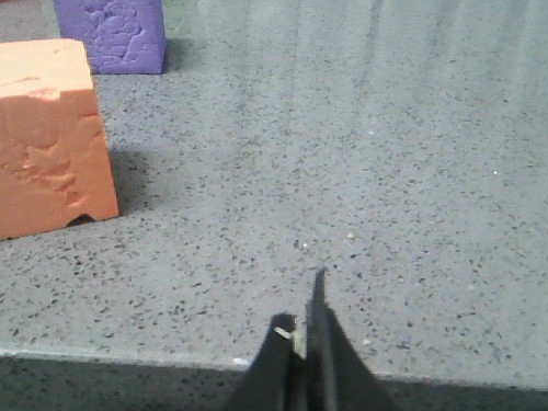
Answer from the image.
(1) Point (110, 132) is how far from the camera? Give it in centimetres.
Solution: Approximately 29.8 centimetres.
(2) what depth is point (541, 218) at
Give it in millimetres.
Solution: Close to 238 millimetres.
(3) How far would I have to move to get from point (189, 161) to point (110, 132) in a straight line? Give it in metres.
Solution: Close to 0.056 metres.
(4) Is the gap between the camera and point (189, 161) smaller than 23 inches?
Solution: Yes
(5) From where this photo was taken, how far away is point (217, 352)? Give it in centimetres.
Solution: About 17.6 centimetres from the camera.
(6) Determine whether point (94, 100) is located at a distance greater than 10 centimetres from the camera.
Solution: Yes
